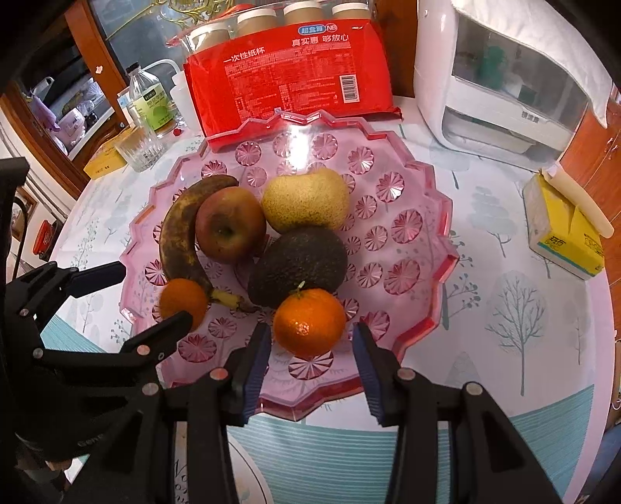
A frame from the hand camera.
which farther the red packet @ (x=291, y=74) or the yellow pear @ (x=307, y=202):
the red packet
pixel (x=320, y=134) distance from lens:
0.221 m
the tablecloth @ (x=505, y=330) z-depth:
0.163 m
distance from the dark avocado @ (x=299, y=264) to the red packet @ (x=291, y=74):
0.255 m
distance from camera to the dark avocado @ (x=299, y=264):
0.157 m
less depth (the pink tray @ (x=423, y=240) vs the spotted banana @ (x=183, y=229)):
the pink tray
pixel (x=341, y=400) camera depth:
0.165 m
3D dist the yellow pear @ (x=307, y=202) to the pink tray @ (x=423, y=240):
0.089 m
